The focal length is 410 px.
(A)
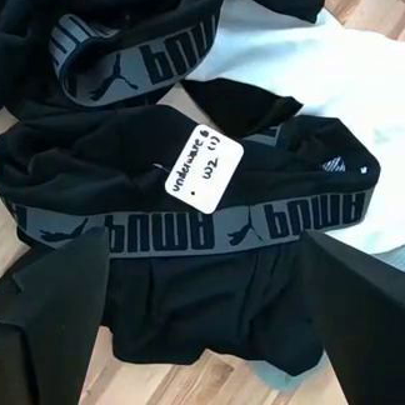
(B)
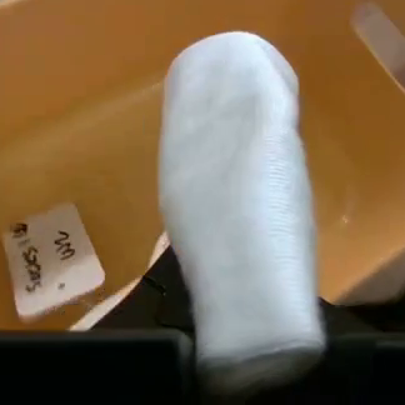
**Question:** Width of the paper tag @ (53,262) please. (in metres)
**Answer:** approx. 0.04 metres

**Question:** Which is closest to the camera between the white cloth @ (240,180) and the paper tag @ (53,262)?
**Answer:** the white cloth

